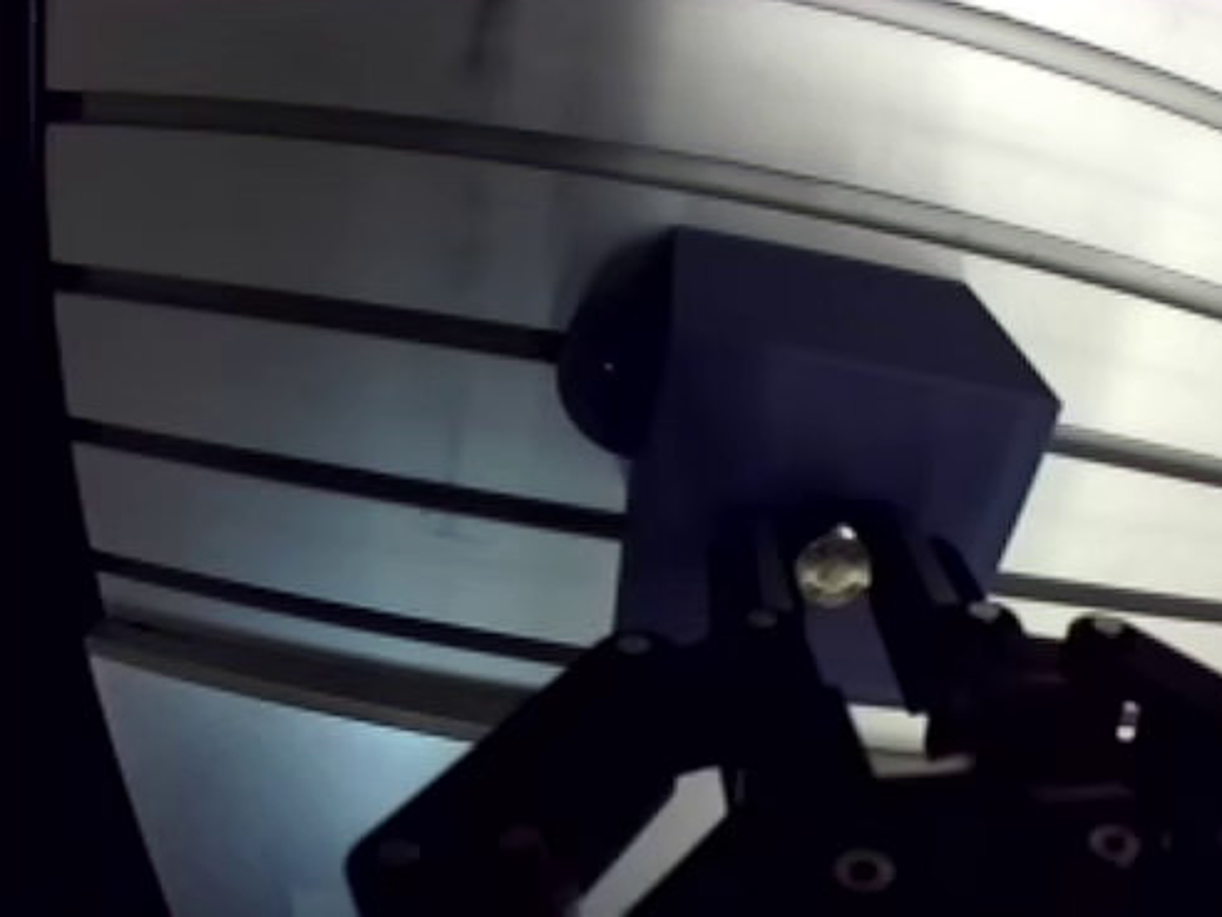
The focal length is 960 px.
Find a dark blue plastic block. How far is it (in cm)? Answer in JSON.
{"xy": [820, 381], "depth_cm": 16.5}
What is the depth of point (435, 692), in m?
0.296
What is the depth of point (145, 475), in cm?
26.2
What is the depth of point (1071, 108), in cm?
20.5
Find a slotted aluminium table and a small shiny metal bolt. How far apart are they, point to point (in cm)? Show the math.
Slotted aluminium table: pixel (311, 229), depth ≈ 22.5 cm
Small shiny metal bolt: pixel (828, 565), depth ≈ 17.2 cm
Gap across the image ≈ 14.2 cm
Depth gap = 22.5 - 17.2 = 5.3 cm
Straight-line distance = sqrt(gap across the image^2 + depth gap^2) = sqrt(14.2^2 + 5.3^2) = 15.2 cm
